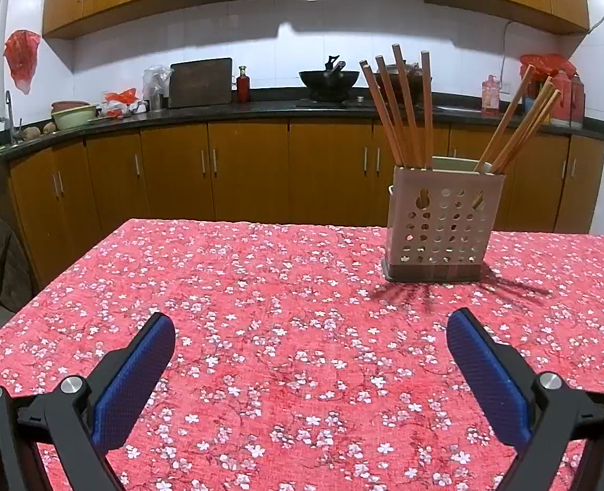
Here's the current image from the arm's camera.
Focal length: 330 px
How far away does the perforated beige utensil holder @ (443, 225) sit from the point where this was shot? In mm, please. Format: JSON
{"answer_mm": 354}

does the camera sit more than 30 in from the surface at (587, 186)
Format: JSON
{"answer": true}

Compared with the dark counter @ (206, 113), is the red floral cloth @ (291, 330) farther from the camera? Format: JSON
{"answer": false}

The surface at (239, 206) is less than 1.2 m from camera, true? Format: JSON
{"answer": false}

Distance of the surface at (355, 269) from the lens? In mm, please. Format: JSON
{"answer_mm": 423}

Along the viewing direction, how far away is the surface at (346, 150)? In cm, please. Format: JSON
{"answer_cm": 143.3}

